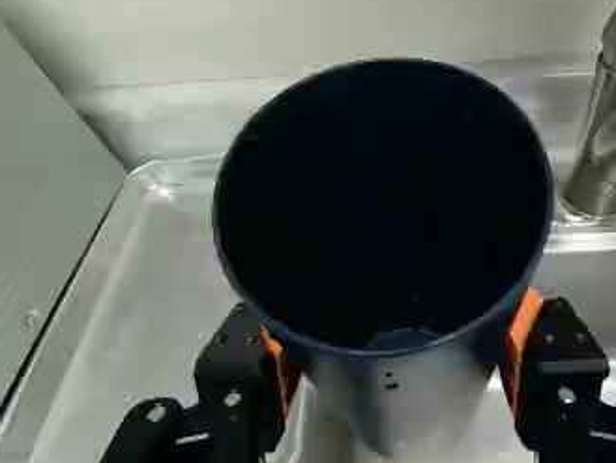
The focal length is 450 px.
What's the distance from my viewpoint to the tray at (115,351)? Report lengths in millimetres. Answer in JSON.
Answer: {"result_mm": 422}
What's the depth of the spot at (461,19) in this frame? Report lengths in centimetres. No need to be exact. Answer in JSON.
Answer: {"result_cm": 37}
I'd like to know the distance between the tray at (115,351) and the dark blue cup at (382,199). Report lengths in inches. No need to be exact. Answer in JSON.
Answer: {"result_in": 13}
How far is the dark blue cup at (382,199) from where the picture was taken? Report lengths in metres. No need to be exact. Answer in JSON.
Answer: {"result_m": 0.16}
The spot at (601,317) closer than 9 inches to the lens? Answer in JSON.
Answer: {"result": false}
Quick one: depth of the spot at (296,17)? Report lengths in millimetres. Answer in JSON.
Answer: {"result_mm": 405}
